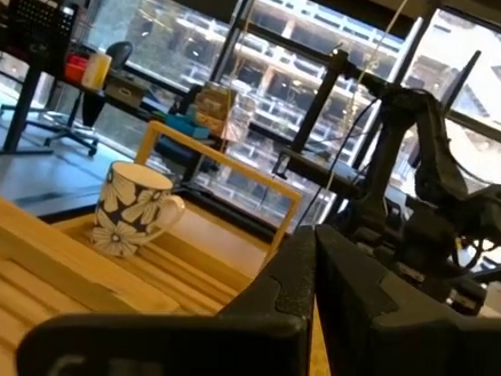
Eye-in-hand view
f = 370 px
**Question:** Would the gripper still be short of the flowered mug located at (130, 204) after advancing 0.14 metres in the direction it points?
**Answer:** Yes

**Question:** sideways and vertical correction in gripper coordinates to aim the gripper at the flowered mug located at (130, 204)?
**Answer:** Left: 0.193 metres; down: 0.136 metres

